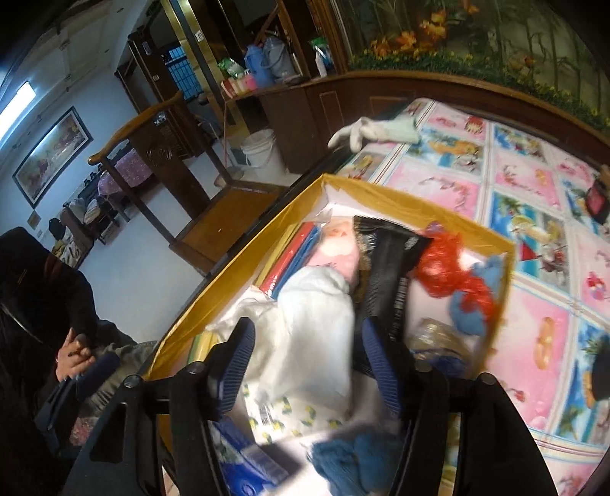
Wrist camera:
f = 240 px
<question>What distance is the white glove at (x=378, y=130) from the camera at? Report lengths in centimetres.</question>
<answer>31.2 centimetres</answer>
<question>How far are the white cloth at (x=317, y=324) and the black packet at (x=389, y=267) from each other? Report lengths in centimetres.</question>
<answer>6.2 centimetres</answer>
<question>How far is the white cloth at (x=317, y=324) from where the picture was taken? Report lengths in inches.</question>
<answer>5.6 inches</answer>
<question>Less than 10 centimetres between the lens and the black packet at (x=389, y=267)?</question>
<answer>no</answer>
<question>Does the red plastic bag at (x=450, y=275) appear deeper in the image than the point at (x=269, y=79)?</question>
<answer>no</answer>
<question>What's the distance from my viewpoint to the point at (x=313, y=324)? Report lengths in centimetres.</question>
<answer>14.3 centimetres</answer>
